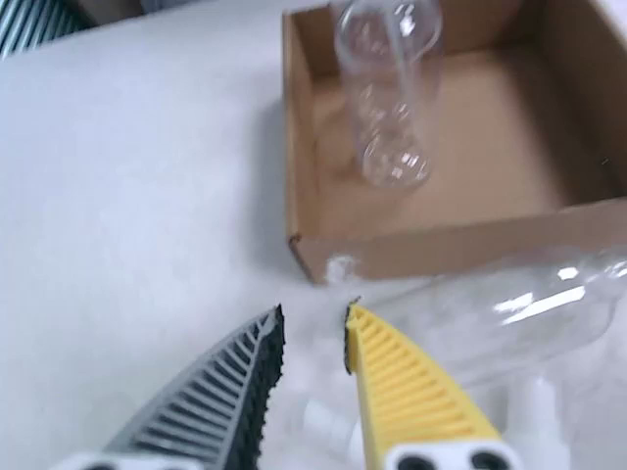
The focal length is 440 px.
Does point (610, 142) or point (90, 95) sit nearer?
point (610, 142)

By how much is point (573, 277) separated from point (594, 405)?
0.06m

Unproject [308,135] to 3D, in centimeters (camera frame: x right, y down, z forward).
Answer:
(-0.4, -6.1, 26.4)

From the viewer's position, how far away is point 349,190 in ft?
0.84

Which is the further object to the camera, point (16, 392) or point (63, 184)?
point (63, 184)

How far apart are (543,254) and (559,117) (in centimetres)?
9.4

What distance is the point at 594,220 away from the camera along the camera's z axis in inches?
7.09

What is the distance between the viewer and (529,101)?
0.853 feet

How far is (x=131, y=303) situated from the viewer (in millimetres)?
244

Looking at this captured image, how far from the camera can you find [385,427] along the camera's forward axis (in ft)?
0.30

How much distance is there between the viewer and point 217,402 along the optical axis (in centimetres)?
9.2

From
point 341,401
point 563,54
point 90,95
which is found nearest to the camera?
point 341,401

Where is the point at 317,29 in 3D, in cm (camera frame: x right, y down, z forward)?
(0.2, -13.1, 28.1)

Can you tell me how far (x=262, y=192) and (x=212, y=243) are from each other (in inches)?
1.69

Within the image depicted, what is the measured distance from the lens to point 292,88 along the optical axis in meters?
0.24

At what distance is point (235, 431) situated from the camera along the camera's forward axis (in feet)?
0.28

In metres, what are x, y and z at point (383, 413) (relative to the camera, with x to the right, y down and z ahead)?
(0.015, 0.038, 0.095)

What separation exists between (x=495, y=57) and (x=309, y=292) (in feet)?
0.64

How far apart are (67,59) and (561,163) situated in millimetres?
427

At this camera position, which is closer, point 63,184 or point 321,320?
point 321,320

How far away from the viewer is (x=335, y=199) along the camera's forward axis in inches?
10.03

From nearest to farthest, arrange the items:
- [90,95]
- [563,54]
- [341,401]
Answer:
[341,401] < [563,54] < [90,95]

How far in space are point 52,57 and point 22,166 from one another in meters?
0.15
